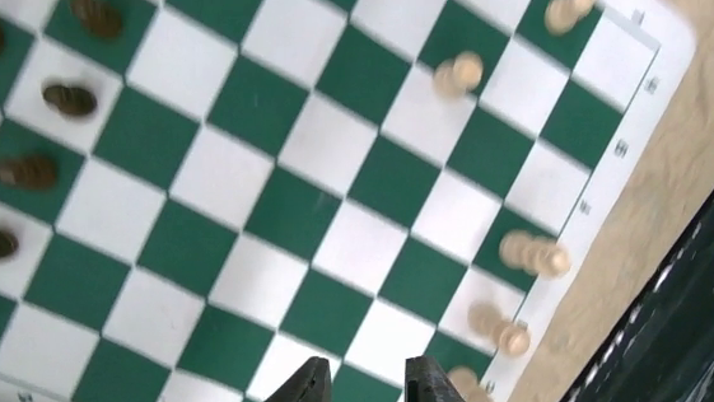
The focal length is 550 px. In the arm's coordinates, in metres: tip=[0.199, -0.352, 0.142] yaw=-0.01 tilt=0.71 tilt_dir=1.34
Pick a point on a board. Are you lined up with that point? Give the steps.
Board: pixel (278, 213)
Where the gripper would land if lowered straight down: (339, 289)
Gap right in the image ≈ -0.029 m
Gap up in the image ≈ 0.038 m
Image right, in the arm's axes = (cos(yaw), sin(yaw)) = (cos(-0.01), sin(-0.01)) = (1.000, -0.010)
Image up, in the arm's axes = (-sin(yaw), cos(yaw)) = (0.010, 1.000)
Move = gap right × image right + gap up × image up = -0.029 × (1.000, -0.010) + 0.038 × (0.010, 1.000) = (-0.029, 0.038) m
Goal = tip + move = (0.199, -0.352) + (-0.029, 0.038) = (0.170, -0.314) m
Length of the move = √((-0.029)² + 0.038²) = 0.048 m
Lined up (within 0.02 m)? 0.048 ≥ 0.02, so no
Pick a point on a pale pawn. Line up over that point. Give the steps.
Pale pawn: pixel (505, 331)
Where the gripper would land if lowered straight down: (339, 289)
Gap right in the image ≈ 0.072 m
Gap up in the image ≈ -0.014 m
Image right, in the arm's axes = (cos(yaw), sin(yaw)) = (cos(-0.01), sin(-0.01)) = (1.000, -0.010)
Image up, in the arm's axes = (-sin(yaw), cos(yaw)) = (0.010, 1.000)
Move = gap right × image right + gap up × image up = 0.072 × (1.000, -0.010) + (-0.014) × (0.010, 1.000) = (0.072, -0.015) m
Goal = tip + move = (0.199, -0.352) + (0.072, -0.015) = (0.271, -0.367) m
Length of the move = √(0.072² + (-0.015)²) = 0.074 m
Lined up before moving (within 0.02 m)? 0.074 ≥ 0.02, so no
